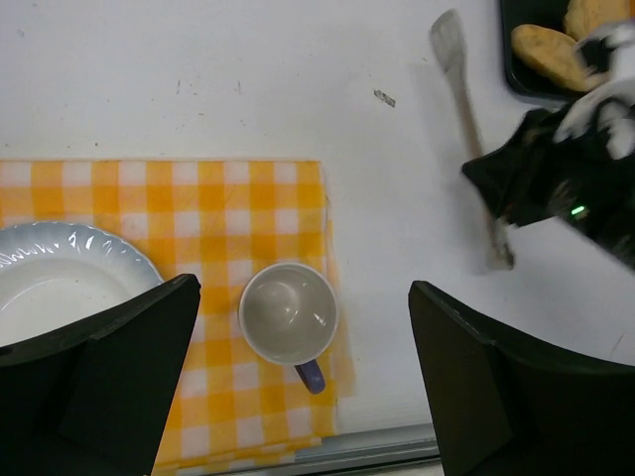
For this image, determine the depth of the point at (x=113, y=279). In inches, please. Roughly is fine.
14 in.

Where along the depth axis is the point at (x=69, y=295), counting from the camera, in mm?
352 mm.

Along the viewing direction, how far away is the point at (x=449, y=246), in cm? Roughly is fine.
47 cm.

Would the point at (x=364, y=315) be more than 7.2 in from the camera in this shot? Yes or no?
Yes.

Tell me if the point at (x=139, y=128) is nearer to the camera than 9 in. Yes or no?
No.

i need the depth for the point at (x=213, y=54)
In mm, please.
424 mm.

